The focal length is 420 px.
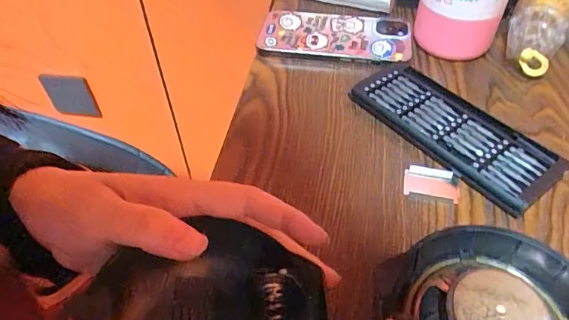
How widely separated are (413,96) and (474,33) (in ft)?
0.273

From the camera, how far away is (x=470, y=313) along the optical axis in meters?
0.181

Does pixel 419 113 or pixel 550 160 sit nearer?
pixel 550 160

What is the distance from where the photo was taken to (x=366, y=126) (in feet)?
1.089

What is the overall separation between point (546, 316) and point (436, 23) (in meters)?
0.247

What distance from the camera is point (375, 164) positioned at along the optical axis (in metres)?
0.311

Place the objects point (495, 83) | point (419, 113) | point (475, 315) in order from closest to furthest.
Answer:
point (475, 315), point (419, 113), point (495, 83)

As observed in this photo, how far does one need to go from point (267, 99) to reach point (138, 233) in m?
0.217

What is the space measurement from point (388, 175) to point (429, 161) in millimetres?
31

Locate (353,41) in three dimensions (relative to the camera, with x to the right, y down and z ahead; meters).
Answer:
(0.064, -0.110, 0.383)

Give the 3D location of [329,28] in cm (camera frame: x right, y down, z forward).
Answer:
(4.3, -12.7, 40.0)

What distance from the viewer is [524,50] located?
32.9 centimetres

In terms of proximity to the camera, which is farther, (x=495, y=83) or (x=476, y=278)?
(x=495, y=83)

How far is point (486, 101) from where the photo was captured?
336 millimetres

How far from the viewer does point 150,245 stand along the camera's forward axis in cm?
17.7

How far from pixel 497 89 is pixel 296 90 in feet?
0.553

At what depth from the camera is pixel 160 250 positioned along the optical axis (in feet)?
0.576

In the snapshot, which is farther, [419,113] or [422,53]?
[422,53]

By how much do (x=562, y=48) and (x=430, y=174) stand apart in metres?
0.190

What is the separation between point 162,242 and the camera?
0.175 m

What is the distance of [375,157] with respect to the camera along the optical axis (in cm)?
31.4

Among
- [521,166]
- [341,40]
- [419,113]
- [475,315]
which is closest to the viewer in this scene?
[475,315]

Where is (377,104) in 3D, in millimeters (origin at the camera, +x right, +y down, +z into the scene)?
(72, -43, 324)
